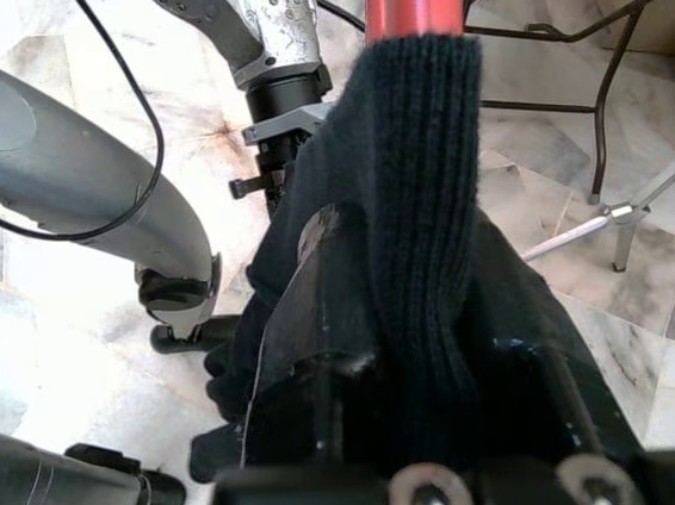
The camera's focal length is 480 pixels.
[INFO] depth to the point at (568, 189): 118 cm.
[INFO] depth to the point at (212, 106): 112 cm.
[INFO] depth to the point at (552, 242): 90 cm.
